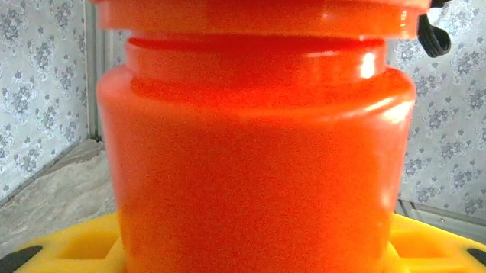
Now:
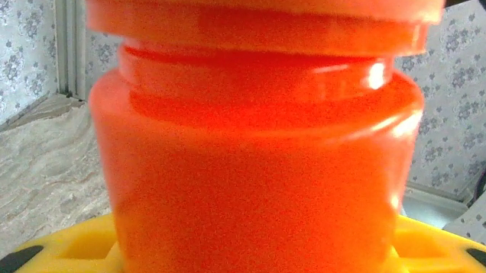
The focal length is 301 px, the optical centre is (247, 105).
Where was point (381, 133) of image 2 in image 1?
moved
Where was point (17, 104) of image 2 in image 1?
[53, 151]
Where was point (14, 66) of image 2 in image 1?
[51, 116]
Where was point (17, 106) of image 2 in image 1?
[52, 152]
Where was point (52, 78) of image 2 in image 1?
[83, 125]
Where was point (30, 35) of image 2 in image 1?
[65, 87]
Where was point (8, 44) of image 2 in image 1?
[47, 97]
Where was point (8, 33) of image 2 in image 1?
[47, 87]
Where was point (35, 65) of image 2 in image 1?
[69, 113]
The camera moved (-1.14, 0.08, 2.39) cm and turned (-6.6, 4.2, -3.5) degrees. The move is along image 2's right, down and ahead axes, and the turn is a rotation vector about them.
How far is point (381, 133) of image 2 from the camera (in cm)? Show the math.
In image 1: it moved, so can't triangulate
Estimated depth ≈ 4.6 cm
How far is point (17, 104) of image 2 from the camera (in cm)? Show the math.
In image 1: (53, 151)
Lens distortion: small
With the camera's turn undone = (53, 151) rotated by (6.6, -4.2, 3.5) degrees = (21, 104)
Parallax in x = 21 - 17 = 4 px, too small to triangulate
Estimated depth ≈ 57.6 cm
